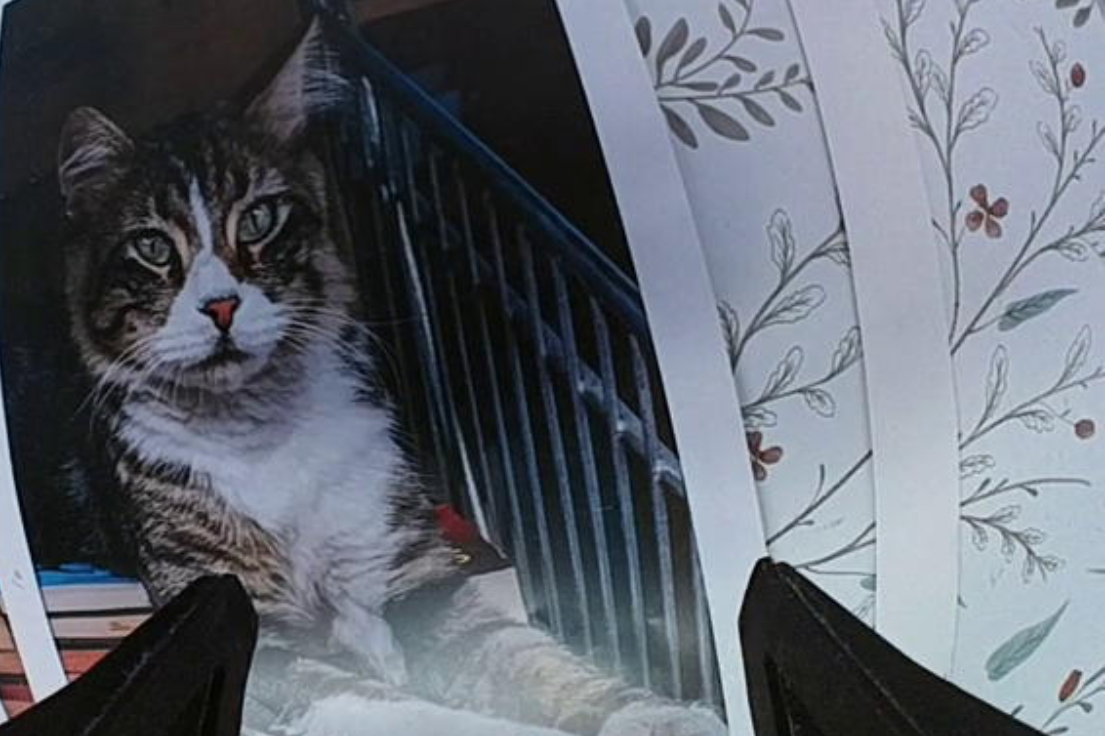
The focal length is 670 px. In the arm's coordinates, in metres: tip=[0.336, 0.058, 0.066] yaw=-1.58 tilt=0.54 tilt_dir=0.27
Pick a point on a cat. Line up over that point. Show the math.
Cat: at (252, 457)
Where the gripper would land: (531, 514)
Gap right in the image: about -0.072 m
Gap up in the image: about 0.011 m
Image right, in the arm's axes = (cos(yaw), sin(yaw)) = (cos(-1.58), sin(-1.58)) = (-0.009, -1.000)
Image up, in the arm's axes = (-sin(yaw), cos(yaw)) = (1.000, -0.009)
Move = gap right * image right + gap up * image up = -0.072 * (-0.009, -1.000) + 0.011 * (1.000, -0.009) = (0.012, 0.072) m
Target = tip + move = (0.336, 0.058) + (0.012, 0.072) = (0.348, 0.130) m
Length of the move = sqrt(0.012^2 + 0.072^2) = 0.073 m
Already lined up (within 0.02 m)? 0.073 >= 0.02, so no
